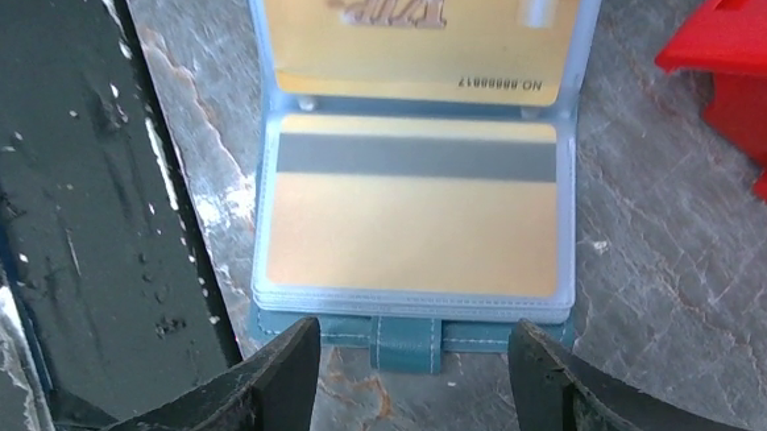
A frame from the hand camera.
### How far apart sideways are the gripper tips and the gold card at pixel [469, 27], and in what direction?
right 1.7 cm

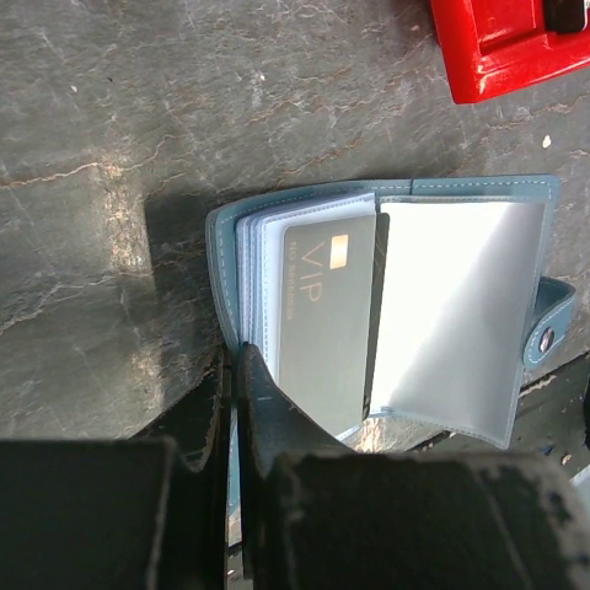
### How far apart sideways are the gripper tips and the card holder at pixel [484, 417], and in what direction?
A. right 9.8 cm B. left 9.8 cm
A

